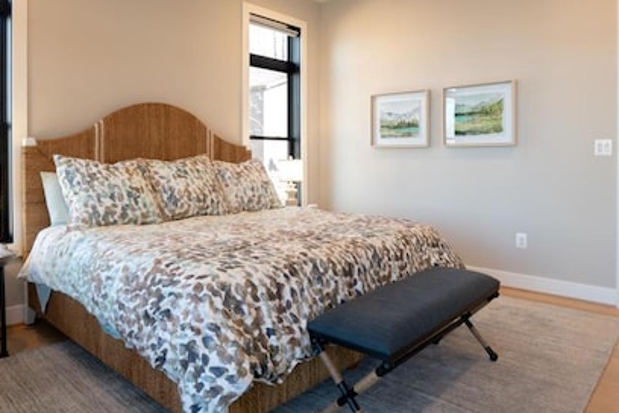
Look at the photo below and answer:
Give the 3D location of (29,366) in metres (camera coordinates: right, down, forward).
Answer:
(-1.46, 0.82, 2.41)

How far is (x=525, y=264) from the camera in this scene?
12.4 ft

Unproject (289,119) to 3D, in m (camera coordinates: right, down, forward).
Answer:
(-0.23, -1.00, 4.92)

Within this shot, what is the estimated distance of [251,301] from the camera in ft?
5.56

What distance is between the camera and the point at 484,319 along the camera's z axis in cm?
309

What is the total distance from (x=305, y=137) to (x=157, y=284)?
3353mm

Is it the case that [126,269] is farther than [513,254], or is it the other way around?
[513,254]

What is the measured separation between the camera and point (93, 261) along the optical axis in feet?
7.07

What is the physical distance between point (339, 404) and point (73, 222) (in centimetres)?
190

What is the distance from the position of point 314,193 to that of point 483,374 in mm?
3046

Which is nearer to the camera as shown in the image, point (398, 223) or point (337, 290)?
point (337, 290)

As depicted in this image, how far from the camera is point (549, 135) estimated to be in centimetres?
352

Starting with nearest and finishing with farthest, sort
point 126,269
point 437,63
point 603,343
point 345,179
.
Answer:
point 126,269 → point 603,343 → point 437,63 → point 345,179

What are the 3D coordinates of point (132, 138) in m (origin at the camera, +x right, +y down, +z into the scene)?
(-1.38, -0.54, 3.40)

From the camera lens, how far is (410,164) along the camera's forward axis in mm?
4354

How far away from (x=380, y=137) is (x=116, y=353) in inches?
127

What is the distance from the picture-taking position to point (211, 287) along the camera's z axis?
1641 mm

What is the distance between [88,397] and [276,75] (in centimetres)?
355

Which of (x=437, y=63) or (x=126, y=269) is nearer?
(x=126, y=269)

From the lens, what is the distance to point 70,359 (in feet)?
8.23

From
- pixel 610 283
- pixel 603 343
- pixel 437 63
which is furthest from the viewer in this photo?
pixel 437 63

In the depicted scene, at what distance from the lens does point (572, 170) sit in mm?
3444

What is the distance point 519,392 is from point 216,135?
302 cm
